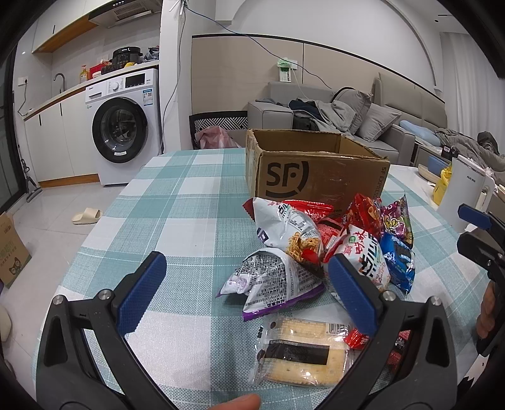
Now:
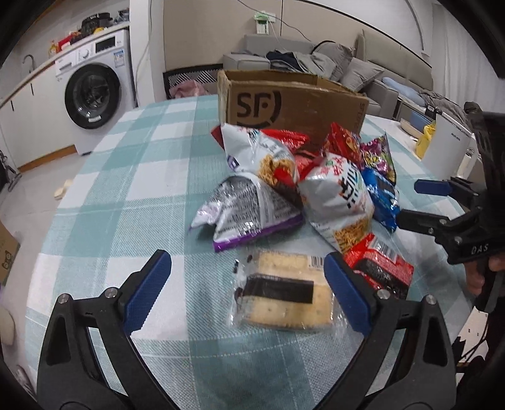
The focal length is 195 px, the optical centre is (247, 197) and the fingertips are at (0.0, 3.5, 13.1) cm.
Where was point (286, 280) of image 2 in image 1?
[304, 345]
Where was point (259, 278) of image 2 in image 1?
[281, 343]
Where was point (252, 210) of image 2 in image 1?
[280, 285]
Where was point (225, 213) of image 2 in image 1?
[255, 288]
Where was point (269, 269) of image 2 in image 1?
[290, 336]
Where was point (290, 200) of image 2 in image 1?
[313, 271]
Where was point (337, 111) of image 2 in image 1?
[361, 177]
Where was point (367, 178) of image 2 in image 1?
[385, 246]
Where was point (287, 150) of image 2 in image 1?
[314, 225]
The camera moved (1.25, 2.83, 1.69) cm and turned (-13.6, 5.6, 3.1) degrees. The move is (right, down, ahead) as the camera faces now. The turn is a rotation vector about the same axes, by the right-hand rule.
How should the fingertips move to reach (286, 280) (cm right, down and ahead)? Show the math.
Same point in image 1: (304, 345)
Lens distortion: too large to triangulate
Depth by eye: about 15.2 cm
Right of the camera: about 3.3 cm
Down from the camera: about 7.0 cm
Offset = (right, down, depth) - fingertips = (3.3, 7.0, 15.2) - (0.0, 3.5, 13.1) = (3.3, 3.5, 2.1) cm
Between the fingers? no
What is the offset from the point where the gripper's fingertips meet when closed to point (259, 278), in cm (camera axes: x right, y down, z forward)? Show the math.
Same point in image 1: (281, 343)
Lens distortion: too large to triangulate
Depth by eye: about 15.4 cm
Right of the camera: about 1.1 cm
Down from the camera: about 6.8 cm
Offset = (right, down, depth) - fingertips = (1.1, 6.8, 15.4) - (0.0, 3.5, 13.1) = (1.1, 3.3, 2.3) cm
Between the fingers? no
